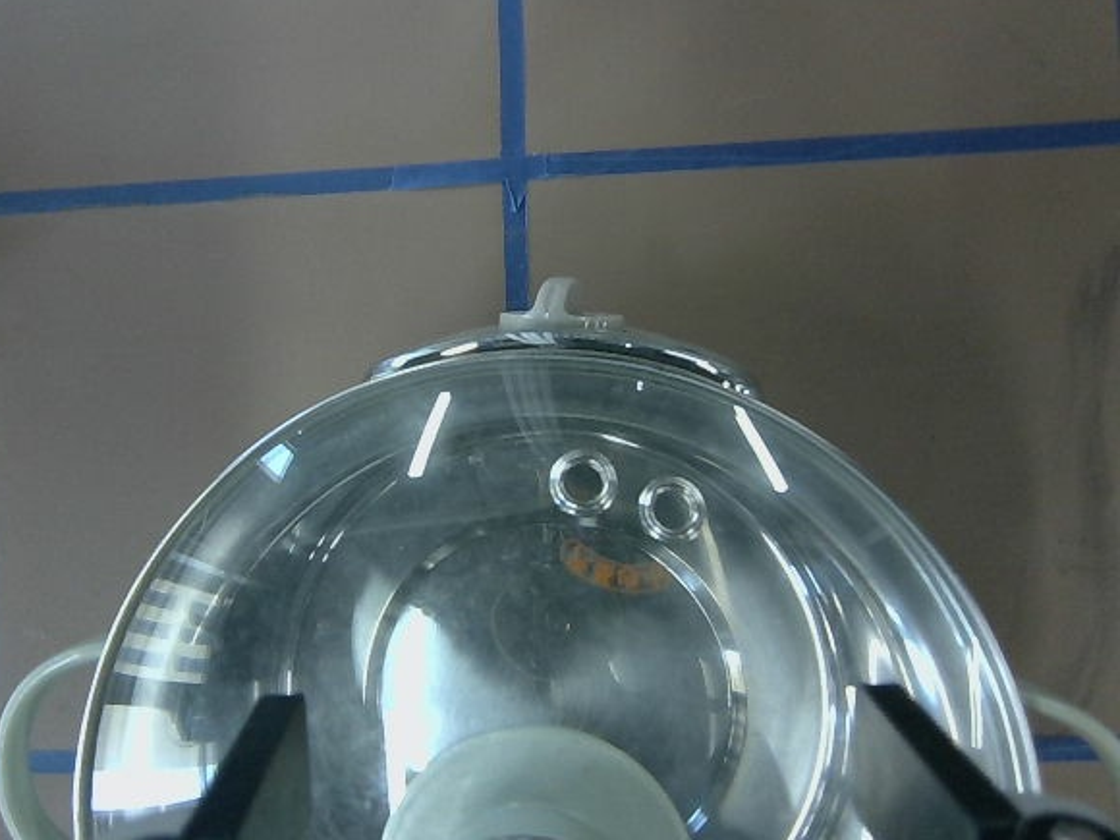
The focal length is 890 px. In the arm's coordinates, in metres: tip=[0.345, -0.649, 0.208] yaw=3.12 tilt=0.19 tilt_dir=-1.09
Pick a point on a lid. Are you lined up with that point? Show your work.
Lid: pixel (564, 545)
Spot straight below the gripper: (582, 595)
Offset right in the image ≈ -0.005 m
Offset up in the image ≈ 0.016 m
Image right, in the arm's axes = (cos(yaw), sin(yaw)) = (cos(3.12), sin(3.12)) = (-1.000, 0.022)
Image up, in the arm's axes = (-sin(yaw), cos(yaw)) = (-0.022, -1.000)
Move = offset right * image right + offset up * image up = -0.005 * (-1.000, 0.022) + 0.016 * (-0.022, -1.000) = (0.005, -0.016) m
Target = tip + move = (0.345, -0.649) + (0.005, -0.016) = (0.350, -0.665) m
Length of the move = sqrt(0.005^2 + (-0.016)^2) = 0.017 m
Lined up (within 0.02 m)? 0.017 < 0.02, so yes
